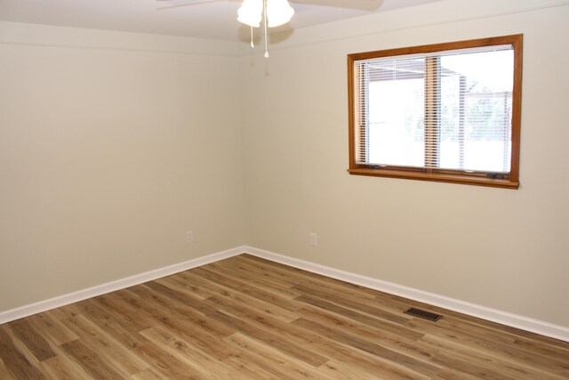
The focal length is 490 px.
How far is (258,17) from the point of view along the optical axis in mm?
2447

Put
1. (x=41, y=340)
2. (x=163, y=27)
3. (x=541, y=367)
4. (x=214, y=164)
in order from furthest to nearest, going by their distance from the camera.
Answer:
(x=214, y=164) > (x=163, y=27) > (x=41, y=340) > (x=541, y=367)

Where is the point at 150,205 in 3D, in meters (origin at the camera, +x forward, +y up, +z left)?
(4.61, -0.14, 1.27)

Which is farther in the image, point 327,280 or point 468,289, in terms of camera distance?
point 327,280

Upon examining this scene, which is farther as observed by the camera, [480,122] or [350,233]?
[350,233]

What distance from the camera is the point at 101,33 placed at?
4117 millimetres

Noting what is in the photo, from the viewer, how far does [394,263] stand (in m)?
4.12

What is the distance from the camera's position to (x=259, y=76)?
16.4ft

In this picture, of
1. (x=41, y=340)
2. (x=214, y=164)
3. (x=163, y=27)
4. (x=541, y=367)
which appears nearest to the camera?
(x=541, y=367)

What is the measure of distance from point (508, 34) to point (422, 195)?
130 centimetres

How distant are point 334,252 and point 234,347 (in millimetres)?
1583

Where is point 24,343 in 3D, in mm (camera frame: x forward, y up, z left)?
(3404, -1077, 1821)

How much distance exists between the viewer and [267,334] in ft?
11.4

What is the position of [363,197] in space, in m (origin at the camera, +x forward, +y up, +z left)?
(4.27, -0.06, -0.69)

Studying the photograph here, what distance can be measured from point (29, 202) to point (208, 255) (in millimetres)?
1859

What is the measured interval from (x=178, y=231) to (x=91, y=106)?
1.46 m

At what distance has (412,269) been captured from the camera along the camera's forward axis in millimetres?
3996

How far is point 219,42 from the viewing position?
4957 mm

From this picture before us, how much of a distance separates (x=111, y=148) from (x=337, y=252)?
224 cm

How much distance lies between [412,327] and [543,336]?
854mm

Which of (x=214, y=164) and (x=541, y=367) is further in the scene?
(x=214, y=164)

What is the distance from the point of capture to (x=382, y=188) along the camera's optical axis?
412 cm

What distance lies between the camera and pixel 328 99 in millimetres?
4398
